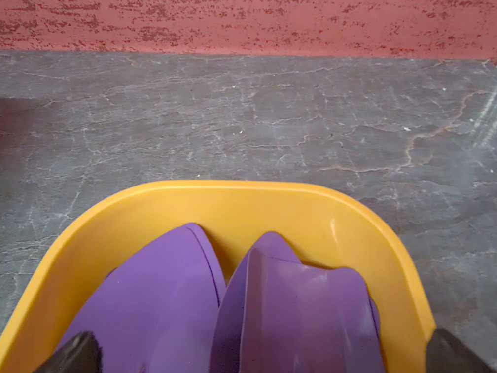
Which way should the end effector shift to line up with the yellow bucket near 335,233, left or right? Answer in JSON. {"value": "right"}
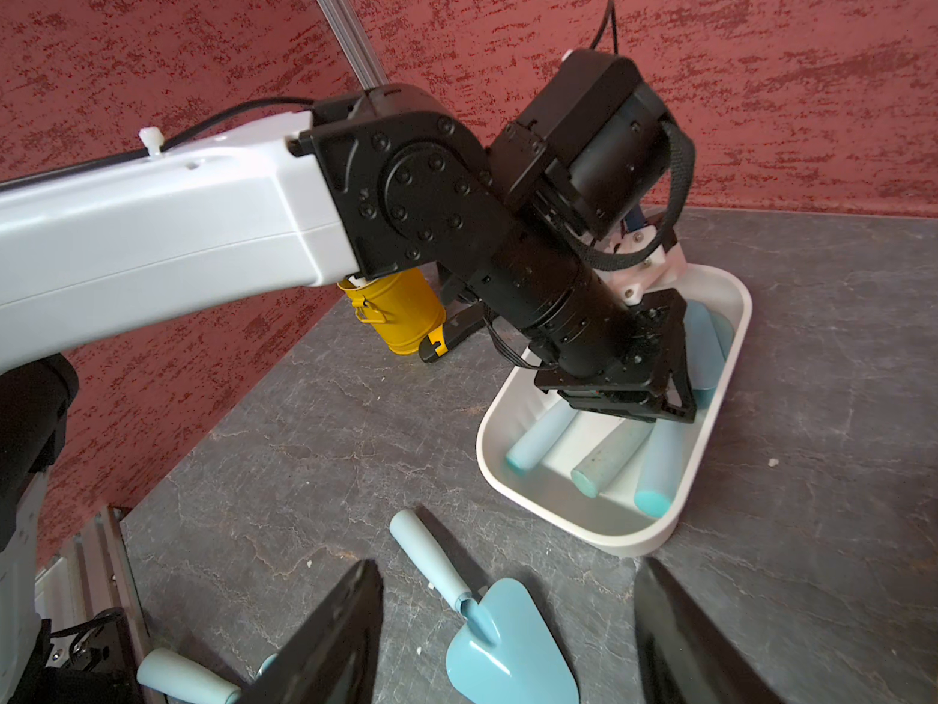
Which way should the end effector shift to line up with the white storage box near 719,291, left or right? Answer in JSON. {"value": "right"}
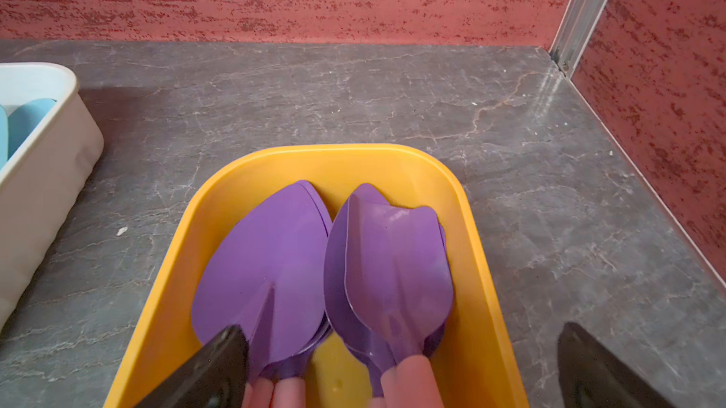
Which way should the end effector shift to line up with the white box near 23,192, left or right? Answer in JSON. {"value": "left"}
